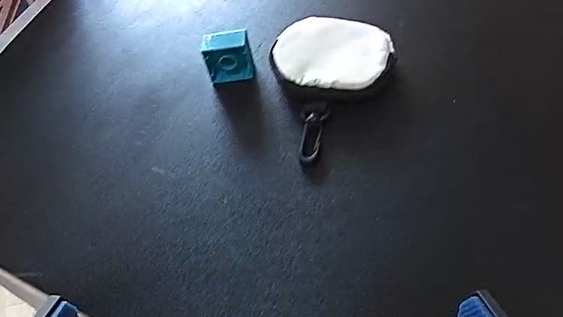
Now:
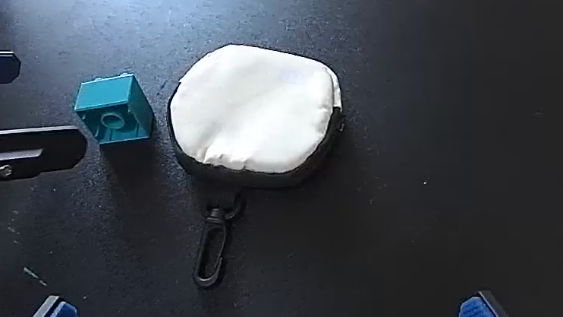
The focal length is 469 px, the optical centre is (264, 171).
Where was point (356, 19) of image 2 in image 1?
[398, 5]
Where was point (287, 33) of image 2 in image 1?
[350, 11]
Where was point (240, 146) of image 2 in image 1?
[327, 73]
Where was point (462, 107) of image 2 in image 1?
[476, 57]
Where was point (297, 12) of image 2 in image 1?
[353, 0]
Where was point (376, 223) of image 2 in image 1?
[424, 123]
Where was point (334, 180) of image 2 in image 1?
[392, 99]
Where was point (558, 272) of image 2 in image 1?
[554, 154]
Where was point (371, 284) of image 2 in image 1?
[424, 159]
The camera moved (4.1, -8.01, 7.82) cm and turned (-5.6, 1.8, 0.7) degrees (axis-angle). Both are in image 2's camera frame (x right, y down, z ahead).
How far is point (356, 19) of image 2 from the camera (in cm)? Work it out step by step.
In image 1: (398, 5)
Lens distortion: too large to triangulate
Depth ≈ 26.4 cm
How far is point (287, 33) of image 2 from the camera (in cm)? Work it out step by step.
In image 1: (350, 11)
Lens distortion: too large to triangulate
Depth ≈ 26.6 cm
